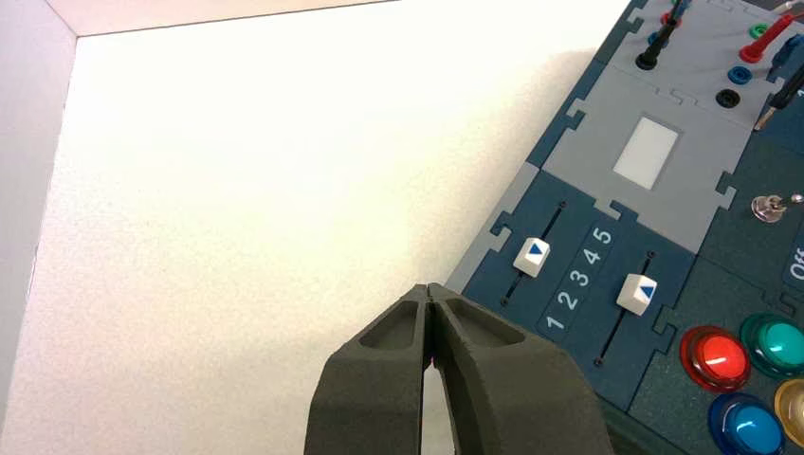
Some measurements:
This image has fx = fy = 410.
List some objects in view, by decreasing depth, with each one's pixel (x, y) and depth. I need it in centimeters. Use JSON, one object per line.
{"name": "red probe plug", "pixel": [751, 53], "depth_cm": 27.4}
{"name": "black probe plug", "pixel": [648, 60], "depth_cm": 27.0}

